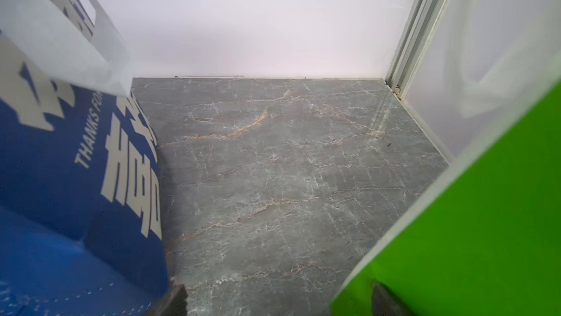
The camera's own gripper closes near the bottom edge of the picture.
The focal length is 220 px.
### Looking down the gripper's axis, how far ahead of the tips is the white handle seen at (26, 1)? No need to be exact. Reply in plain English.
The gripper's remaining advance to be level with the white handle seen at (26, 1) is 5 centimetres.

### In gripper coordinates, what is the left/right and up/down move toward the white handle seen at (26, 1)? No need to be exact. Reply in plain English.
In the gripper frame, pointing the fingers straight at the white handle seen at (26, 1) calls for a shift of 11 centimetres to the left and 11 centimetres up.

